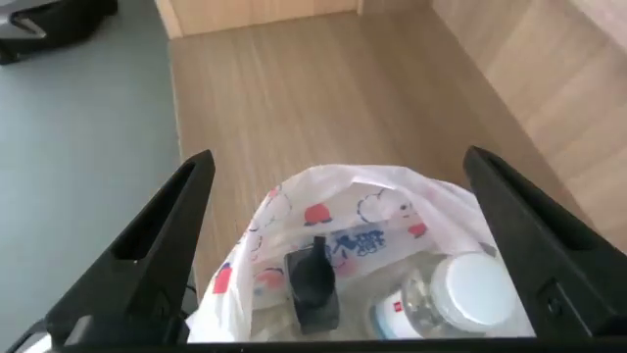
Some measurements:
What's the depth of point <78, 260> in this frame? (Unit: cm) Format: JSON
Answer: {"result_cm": 106}
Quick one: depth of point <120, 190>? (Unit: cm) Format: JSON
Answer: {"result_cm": 115}
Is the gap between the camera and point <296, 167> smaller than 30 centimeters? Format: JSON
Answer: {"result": false}
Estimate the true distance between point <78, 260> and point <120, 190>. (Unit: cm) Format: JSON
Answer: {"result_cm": 26}
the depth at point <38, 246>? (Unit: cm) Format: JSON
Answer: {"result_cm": 109}
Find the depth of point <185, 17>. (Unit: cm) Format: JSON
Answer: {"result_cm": 49}
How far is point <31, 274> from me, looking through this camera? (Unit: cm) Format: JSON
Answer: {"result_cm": 105}
